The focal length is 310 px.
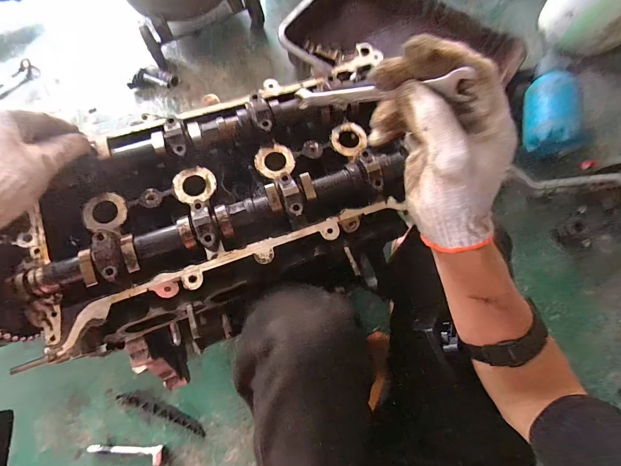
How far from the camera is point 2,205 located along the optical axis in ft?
0.649

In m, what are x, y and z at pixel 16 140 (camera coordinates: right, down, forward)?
(-0.207, -0.065, 0.217)

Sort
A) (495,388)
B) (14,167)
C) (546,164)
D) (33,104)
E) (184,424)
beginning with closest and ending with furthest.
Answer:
1. (14,167)
2. (495,388)
3. (184,424)
4. (546,164)
5. (33,104)

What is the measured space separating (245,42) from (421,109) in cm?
105.6

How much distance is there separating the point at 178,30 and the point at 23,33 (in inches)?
23.81

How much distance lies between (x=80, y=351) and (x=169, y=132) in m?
0.216

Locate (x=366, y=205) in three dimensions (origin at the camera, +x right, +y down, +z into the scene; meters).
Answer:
(0.059, -0.029, 0.327)

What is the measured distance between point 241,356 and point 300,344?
0.056 meters

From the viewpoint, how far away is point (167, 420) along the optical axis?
2.419ft

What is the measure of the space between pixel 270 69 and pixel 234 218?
882 millimetres

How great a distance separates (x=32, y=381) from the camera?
2.464 feet

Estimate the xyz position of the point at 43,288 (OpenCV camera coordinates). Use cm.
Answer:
(-23.4, 4.9, 27.1)

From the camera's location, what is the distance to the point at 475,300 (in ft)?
0.894

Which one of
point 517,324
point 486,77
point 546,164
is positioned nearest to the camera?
point 486,77

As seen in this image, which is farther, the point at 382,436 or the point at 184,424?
the point at 184,424

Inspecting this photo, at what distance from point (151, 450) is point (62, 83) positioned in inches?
44.76

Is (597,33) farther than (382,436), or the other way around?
(597,33)

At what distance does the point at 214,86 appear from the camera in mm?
1016

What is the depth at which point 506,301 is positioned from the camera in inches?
10.24

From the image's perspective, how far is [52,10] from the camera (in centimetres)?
115.9

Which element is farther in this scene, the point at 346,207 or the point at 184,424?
the point at 184,424

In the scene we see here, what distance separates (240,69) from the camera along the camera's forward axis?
1028mm

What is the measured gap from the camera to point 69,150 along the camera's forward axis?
0.269 metres
